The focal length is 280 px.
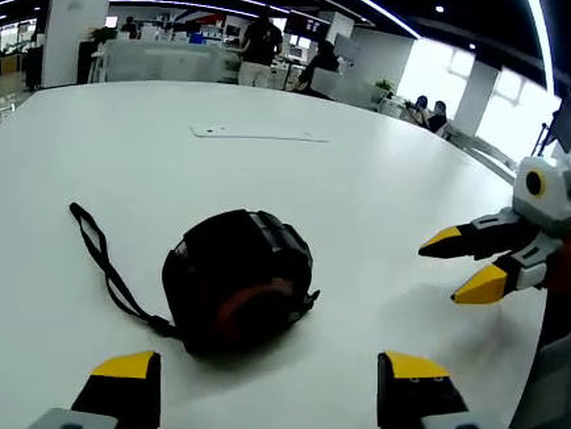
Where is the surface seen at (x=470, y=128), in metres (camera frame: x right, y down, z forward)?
(3.742, -1.806, 4.524)

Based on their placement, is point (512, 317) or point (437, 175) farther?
point (437, 175)

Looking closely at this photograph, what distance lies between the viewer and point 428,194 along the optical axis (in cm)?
53.2

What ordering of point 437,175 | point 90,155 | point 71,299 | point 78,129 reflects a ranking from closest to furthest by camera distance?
1. point 71,299
2. point 90,155
3. point 78,129
4. point 437,175

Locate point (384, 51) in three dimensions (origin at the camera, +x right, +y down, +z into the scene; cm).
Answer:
(251.2, -416.4, 585.2)

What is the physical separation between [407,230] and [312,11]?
773.9cm

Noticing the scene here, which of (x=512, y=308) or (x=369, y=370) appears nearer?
(x=369, y=370)

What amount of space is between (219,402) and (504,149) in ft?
19.144

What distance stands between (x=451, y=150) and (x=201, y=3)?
6712 mm

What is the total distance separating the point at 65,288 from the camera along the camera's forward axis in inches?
6.05

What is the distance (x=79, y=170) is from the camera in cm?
28.1

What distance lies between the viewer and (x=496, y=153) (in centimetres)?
409.4

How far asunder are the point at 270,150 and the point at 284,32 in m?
3.454

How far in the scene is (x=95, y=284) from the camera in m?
0.168

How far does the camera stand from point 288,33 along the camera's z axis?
10.002 ft

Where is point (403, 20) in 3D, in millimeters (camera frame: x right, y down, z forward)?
(2580, -4319, 4593)

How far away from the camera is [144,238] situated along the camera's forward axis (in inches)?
8.77

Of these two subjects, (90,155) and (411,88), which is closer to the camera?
(90,155)

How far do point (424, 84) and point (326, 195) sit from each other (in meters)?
6.603

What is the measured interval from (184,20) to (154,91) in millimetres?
6666

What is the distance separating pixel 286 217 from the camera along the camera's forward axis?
308 mm

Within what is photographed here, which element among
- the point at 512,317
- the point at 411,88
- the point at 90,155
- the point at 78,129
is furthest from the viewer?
the point at 411,88

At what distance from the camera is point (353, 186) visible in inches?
17.18
